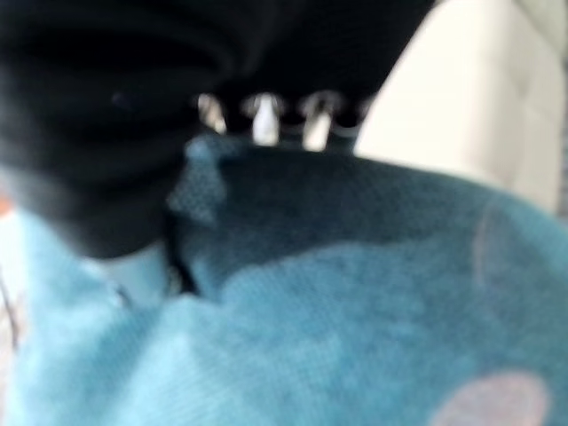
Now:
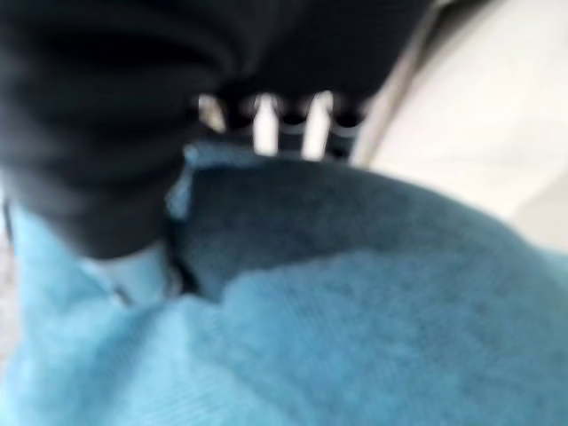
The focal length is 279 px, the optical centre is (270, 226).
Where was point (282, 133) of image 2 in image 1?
on the gripper
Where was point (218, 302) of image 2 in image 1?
moved
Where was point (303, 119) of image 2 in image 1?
on the gripper
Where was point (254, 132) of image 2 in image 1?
on the gripper
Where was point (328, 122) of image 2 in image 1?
on the gripper
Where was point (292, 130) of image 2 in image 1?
on the gripper
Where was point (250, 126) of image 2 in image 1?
on the gripper
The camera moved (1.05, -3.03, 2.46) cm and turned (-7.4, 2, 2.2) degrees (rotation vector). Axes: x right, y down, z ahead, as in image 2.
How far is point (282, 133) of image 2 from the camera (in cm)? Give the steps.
In image 1: it moves with the camera, so can't triangulate
Estimated depth ≈ 11.3 cm
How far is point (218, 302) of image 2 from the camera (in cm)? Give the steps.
In image 1: it moved, so can't triangulate
Estimated depth ≈ 8.9 cm
